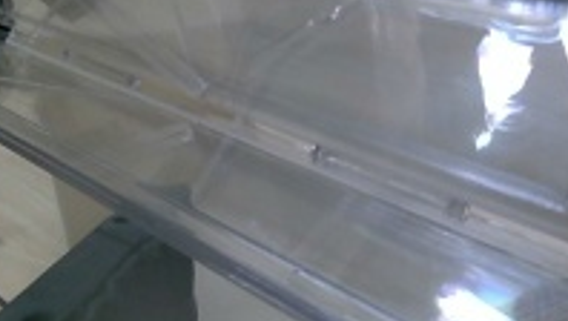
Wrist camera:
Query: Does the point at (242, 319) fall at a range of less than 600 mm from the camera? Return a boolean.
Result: true
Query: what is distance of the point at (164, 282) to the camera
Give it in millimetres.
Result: 88
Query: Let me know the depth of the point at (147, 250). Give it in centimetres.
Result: 8
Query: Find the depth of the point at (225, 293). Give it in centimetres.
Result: 31
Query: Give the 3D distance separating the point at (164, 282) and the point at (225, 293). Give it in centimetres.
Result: 23
